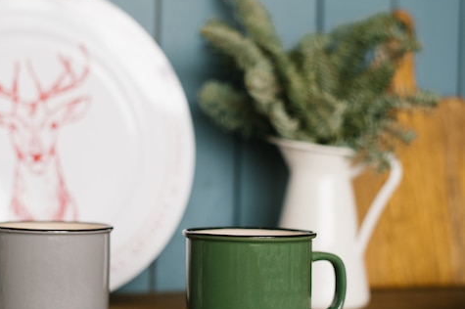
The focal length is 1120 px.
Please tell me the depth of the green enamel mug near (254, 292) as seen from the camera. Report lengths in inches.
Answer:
Its depth is about 31.7 inches.
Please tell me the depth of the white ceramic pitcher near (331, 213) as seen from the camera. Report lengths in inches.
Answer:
Its depth is about 40.6 inches.
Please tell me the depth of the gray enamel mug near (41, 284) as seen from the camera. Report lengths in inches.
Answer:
Its depth is about 32.6 inches.
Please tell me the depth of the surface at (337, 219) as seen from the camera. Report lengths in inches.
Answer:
Its depth is about 40.6 inches.
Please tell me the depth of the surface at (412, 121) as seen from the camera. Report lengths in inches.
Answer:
Its depth is about 46.9 inches.
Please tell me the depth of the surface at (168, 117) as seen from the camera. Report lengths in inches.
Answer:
Its depth is about 42.4 inches.
